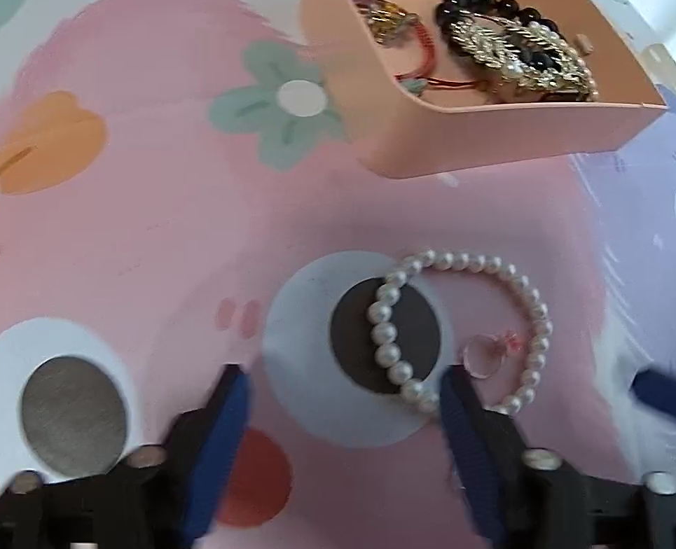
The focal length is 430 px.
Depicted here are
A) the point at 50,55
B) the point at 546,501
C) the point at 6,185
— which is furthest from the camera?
the point at 50,55

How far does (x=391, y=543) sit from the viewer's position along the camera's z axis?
127 mm

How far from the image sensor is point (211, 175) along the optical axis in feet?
0.501

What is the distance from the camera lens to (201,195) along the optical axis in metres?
0.150

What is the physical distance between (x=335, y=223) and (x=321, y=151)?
0.032 meters

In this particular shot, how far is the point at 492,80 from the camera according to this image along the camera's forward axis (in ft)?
0.553

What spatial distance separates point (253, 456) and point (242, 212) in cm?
8.4

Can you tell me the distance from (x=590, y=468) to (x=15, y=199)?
0.859 feet

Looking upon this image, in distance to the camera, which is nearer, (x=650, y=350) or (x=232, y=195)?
(x=232, y=195)

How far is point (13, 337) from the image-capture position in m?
0.118

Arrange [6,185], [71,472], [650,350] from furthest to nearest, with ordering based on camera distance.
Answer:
[650,350] > [6,185] > [71,472]

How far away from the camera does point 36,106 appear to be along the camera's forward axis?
0.471ft

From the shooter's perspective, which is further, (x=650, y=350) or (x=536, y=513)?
(x=650, y=350)

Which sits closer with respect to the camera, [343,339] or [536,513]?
[536,513]

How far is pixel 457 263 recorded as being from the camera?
6.37 inches

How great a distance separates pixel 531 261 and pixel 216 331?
132 millimetres

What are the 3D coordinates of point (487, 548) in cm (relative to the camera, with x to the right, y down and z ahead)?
(5.6, 10.4, 13.2)

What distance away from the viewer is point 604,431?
15.9 cm

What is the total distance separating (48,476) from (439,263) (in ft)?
0.525

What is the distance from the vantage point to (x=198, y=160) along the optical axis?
154mm

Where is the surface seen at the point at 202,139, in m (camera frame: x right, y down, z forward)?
(-0.053, -0.052, 0.157)

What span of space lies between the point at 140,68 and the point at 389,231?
5.12 inches

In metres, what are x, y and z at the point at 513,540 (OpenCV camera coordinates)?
(0.033, 0.050, 0.065)
